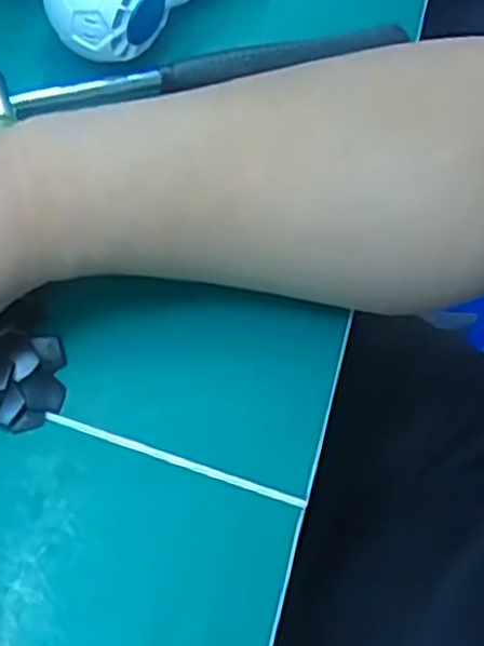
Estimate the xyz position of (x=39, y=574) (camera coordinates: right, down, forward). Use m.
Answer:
(-0.077, 0.096, 0.284)

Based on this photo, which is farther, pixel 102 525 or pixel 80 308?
pixel 80 308

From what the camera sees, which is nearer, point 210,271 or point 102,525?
point 102,525

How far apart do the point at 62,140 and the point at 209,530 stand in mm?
162

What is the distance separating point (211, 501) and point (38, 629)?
0.083m

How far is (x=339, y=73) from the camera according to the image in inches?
13.53

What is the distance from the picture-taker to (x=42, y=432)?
31.0cm

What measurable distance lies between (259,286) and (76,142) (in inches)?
4.04

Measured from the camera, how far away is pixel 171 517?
1.003ft

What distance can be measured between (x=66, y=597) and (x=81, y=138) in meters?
0.173

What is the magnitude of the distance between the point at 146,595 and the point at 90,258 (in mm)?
132

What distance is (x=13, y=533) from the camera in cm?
28.9

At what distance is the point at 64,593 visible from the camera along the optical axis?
0.284 m

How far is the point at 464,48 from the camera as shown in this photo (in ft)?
1.150

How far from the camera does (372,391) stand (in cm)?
49.8

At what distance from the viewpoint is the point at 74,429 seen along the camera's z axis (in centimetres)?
31.3

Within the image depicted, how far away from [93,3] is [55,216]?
136 millimetres

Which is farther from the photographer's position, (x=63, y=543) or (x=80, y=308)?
(x=80, y=308)

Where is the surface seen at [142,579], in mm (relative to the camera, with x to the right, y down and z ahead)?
(-39, 99, 294)

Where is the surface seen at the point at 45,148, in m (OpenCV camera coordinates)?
(-0.073, -0.064, 0.282)

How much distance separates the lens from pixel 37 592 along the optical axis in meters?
0.280
